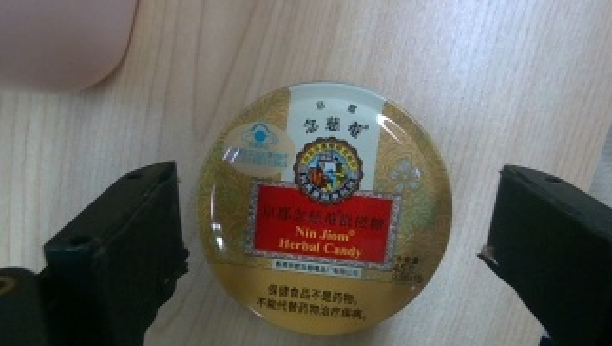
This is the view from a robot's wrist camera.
> Quick one: depth of the round gold candy tin near <324, 208> (metres)?
0.112 metres
> The spot at pixel <597, 67> and the spot at pixel <278, 107>: which of them is farther from the lens?
the spot at pixel <597, 67>
> Determine whether the spot at pixel <474, 107> is located at a distance greater than 0.06 metres from the camera.
yes
> Between the round gold candy tin near <324, 208> and the spot at pixel <346, 183>, how far is it (metres)?
0.009 metres
> When you look at this picture and think about how far things are from the camera, which would you say is nearer, the spot at pixel <588, 263> or the spot at pixel <401, 326>?
the spot at pixel <588, 263>
